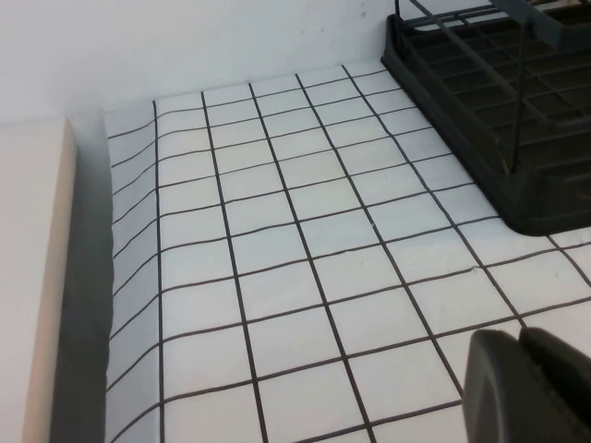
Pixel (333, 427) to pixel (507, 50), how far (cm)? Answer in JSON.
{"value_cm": 41.7}
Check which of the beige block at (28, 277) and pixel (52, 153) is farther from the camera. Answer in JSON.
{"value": "pixel (52, 153)"}
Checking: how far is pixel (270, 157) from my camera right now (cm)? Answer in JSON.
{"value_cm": 44.8}
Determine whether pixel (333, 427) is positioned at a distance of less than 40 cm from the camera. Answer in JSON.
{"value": true}
